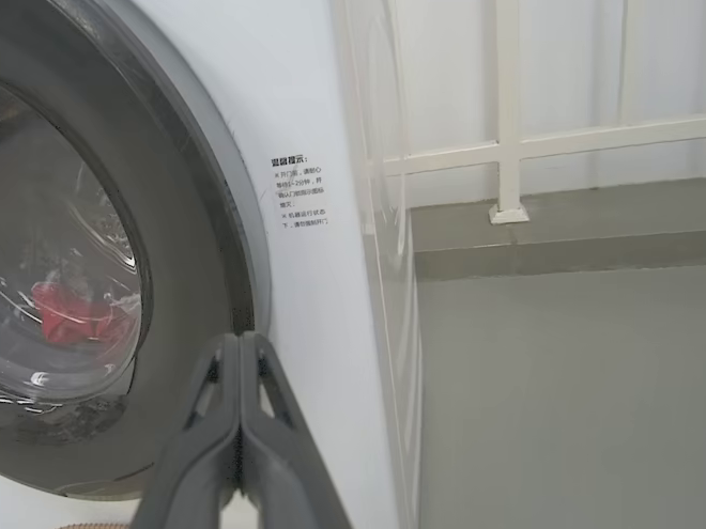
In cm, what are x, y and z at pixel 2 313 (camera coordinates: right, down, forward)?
(-39.1, 5.3, 51.8)

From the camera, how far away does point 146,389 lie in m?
0.39

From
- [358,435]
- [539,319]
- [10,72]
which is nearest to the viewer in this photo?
[10,72]

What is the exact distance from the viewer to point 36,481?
45.7 centimetres

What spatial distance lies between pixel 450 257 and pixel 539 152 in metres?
0.31

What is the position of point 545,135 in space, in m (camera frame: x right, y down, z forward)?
(0.417, -0.288, 1.340)

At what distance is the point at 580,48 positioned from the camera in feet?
4.23

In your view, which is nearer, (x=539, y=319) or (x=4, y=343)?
(x=4, y=343)

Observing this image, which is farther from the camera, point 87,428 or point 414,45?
point 414,45

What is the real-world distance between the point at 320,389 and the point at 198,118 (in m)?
0.22

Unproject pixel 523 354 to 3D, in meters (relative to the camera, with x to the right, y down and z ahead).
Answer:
(0.289, 0.160, 1.001)

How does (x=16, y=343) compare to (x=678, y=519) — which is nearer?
(x=16, y=343)

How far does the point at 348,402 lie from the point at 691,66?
1.20 m

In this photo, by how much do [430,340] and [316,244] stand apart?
2.469 feet

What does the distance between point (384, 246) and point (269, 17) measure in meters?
0.20

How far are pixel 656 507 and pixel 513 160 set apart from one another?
827 millimetres

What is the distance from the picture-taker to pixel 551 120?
135.5 centimetres

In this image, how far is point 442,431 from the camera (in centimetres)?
83.6

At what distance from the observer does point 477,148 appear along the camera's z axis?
1.35 m

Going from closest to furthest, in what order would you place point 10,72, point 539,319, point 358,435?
point 10,72 < point 358,435 < point 539,319

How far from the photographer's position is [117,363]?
0.45 m

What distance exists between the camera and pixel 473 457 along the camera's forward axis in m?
0.78

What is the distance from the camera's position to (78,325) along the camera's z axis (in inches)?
20.34
